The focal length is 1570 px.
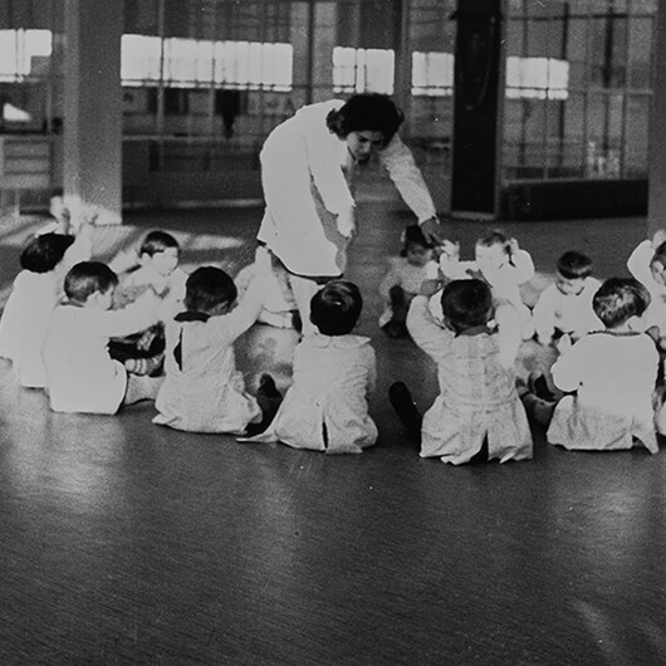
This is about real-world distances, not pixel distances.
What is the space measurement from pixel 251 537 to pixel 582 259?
4022mm

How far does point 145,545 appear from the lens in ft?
17.4

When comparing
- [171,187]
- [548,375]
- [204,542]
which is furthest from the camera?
[171,187]

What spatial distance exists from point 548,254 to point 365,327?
613 cm

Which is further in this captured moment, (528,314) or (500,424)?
(528,314)

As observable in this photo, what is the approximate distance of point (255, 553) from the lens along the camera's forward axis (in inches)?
206

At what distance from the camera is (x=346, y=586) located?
490 centimetres

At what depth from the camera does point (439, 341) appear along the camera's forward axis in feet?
21.6

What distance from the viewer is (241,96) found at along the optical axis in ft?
78.6

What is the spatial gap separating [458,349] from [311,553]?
1.58 meters

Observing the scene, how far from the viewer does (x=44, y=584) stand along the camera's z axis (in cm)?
487

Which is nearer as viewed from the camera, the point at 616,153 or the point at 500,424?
the point at 500,424

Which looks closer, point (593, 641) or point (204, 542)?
point (593, 641)

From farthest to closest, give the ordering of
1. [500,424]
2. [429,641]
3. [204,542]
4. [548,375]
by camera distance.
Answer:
[548,375] → [500,424] → [204,542] → [429,641]

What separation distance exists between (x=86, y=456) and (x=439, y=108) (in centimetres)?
1695

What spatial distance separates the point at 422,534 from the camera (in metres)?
5.52

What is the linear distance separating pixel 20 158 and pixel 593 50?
8780 millimetres

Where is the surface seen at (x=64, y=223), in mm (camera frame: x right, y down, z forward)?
(-1630, -668, 9528)

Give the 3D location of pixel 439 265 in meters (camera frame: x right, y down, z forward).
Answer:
(0.53, -0.33, 7.75)

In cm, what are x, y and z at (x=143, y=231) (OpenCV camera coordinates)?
(-217, -116, 1802)

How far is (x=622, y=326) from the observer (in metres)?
6.90

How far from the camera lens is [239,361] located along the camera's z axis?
918 centimetres

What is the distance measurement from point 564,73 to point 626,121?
1.61 m
